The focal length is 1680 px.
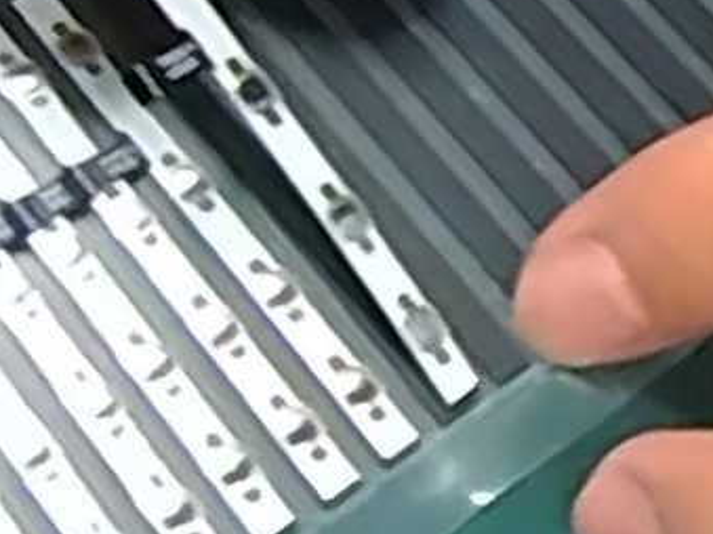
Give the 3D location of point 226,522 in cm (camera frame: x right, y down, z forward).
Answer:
(-1.1, 2.2, 14.7)

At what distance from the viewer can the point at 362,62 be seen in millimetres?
170

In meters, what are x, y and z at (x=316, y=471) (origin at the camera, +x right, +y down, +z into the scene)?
(-0.004, 0.018, 0.149)

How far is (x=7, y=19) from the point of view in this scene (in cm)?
16.8

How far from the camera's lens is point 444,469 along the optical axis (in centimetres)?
15.0

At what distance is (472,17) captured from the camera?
17.2 cm

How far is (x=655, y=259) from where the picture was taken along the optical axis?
143mm

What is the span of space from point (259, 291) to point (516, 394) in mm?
25

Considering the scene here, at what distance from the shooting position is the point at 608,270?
0.146m

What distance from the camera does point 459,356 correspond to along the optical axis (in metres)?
0.152

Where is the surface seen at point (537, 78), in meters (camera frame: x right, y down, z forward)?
(0.018, -0.019, 0.170)

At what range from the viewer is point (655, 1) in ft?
0.571

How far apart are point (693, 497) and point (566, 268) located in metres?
0.027

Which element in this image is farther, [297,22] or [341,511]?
[297,22]

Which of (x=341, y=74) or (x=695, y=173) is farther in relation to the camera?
(x=341, y=74)

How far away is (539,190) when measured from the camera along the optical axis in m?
0.164

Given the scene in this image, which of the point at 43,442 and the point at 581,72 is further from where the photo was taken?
the point at 581,72

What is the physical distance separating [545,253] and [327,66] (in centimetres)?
3.3

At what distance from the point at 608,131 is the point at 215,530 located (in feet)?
0.184

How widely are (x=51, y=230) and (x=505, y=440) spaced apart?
0.153 ft
